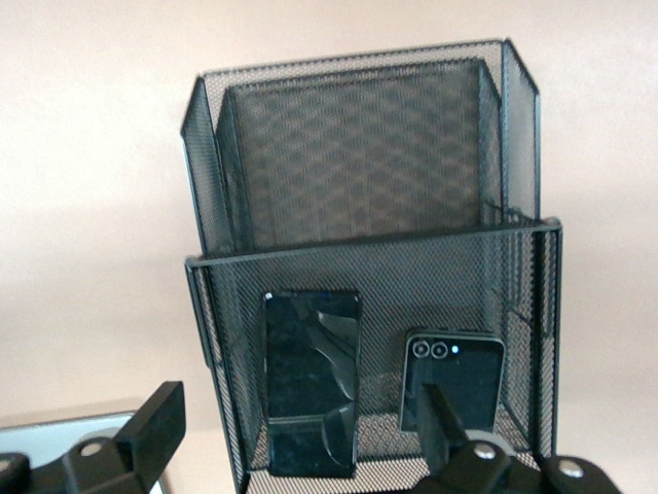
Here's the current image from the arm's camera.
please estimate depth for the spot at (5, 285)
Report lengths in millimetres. 439 millimetres
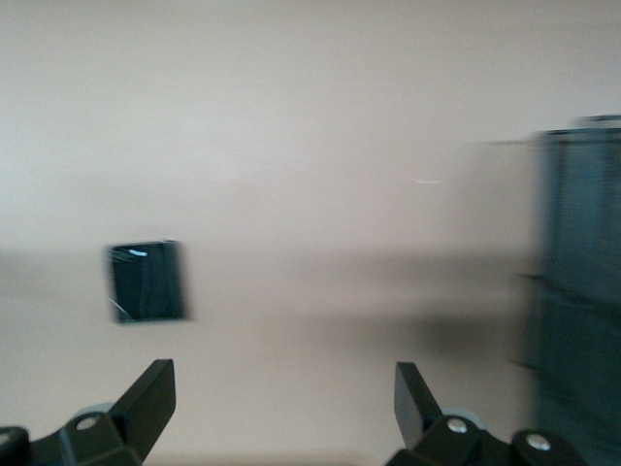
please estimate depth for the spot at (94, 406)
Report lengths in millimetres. 402 millimetres
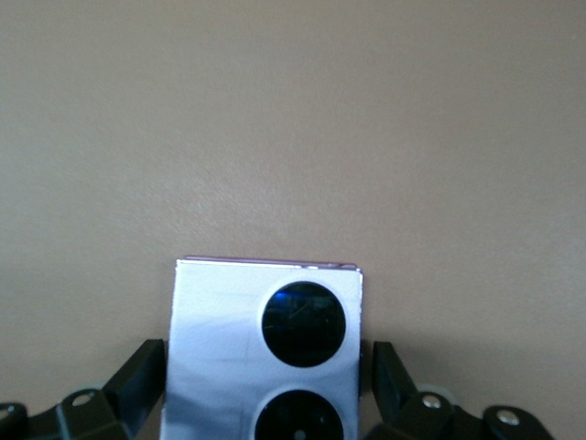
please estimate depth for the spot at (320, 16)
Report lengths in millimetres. 181 millimetres
